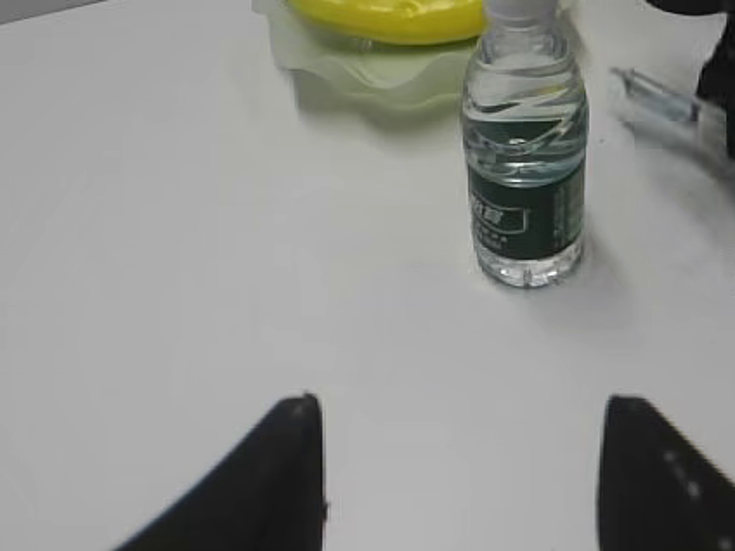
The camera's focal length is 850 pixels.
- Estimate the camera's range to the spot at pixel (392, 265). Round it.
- approximately 0.46 meters
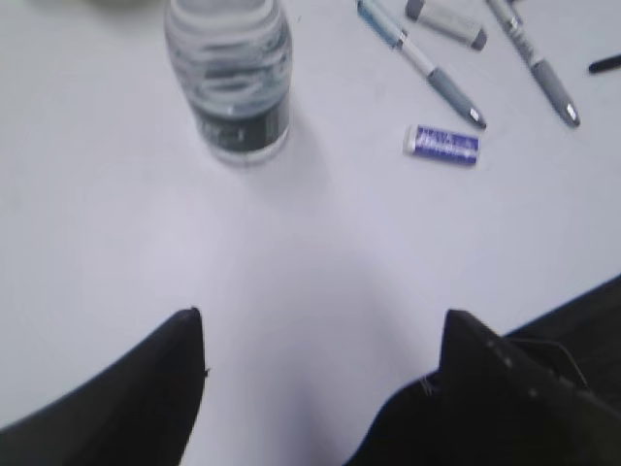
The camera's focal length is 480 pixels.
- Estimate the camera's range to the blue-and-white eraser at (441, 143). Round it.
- approximately 0.32 meters
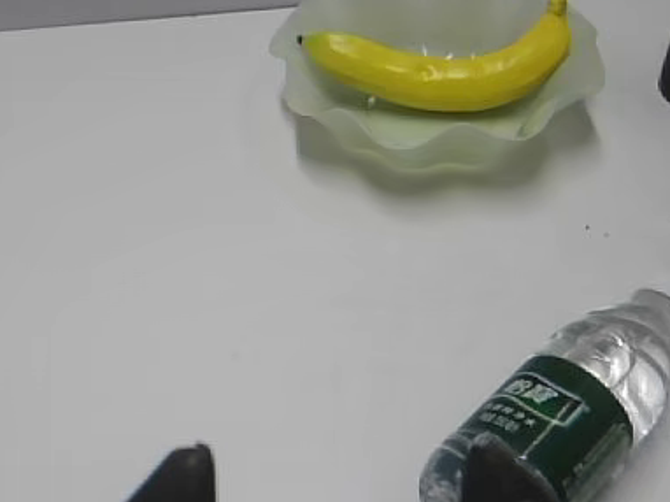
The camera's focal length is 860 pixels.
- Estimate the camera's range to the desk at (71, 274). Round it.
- approximately 0.49 meters
